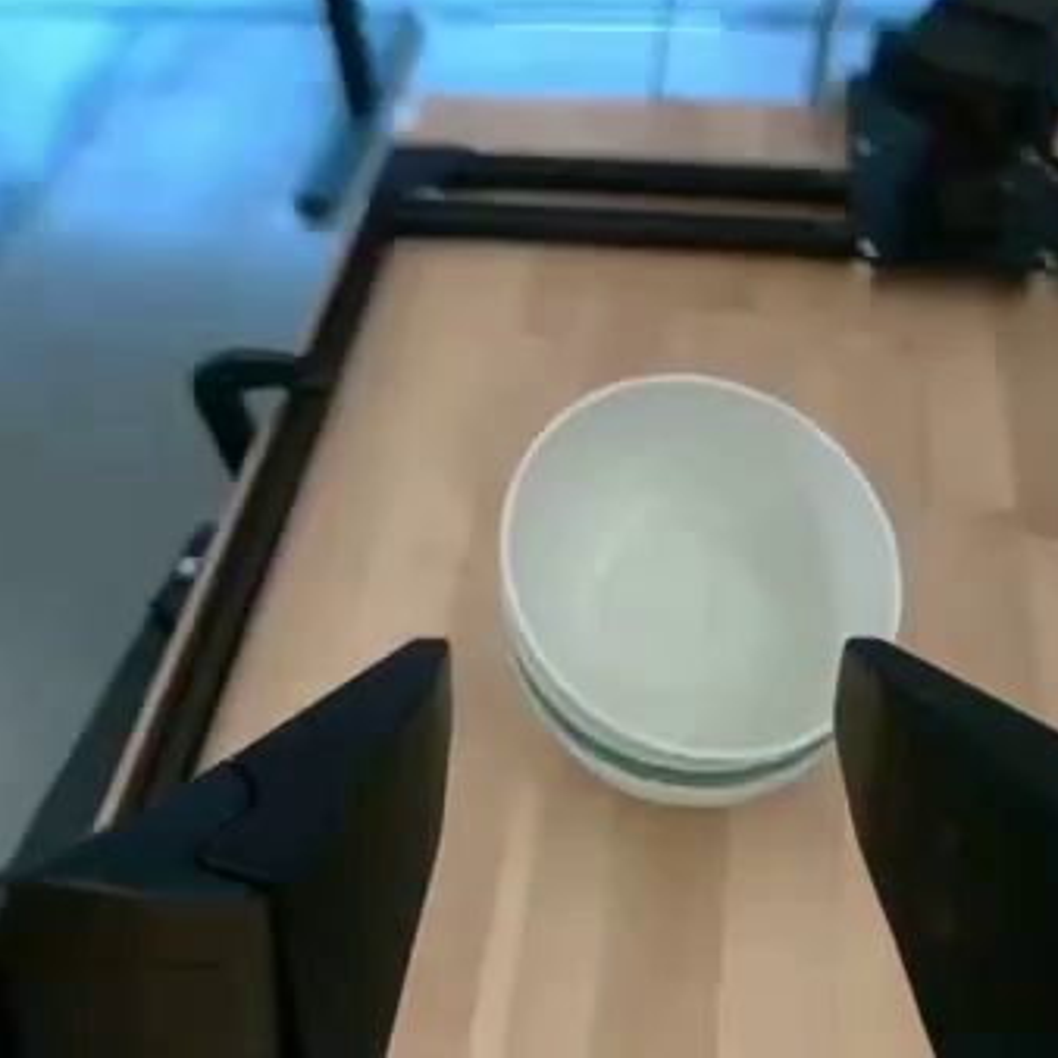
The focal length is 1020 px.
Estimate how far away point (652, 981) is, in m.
0.397
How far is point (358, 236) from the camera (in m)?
0.665
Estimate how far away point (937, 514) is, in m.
0.525
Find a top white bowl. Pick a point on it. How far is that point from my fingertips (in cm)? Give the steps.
Where the fingertips would meet: at (647, 680), depth ≈ 11.0 cm
Top white bowl: at (702, 552), depth ≈ 42.5 cm
Forward = object depth − fingertip depth = 42.5 − 11.0 = 31.5 cm
Right of the fingertips ≈ 5.2 cm
Down from the fingertips ≈ 0.1 cm
Straight-line distance = √(forward² + right² + down²) = √(31.5² + 5.2² + 0.1²) = 31.9 cm
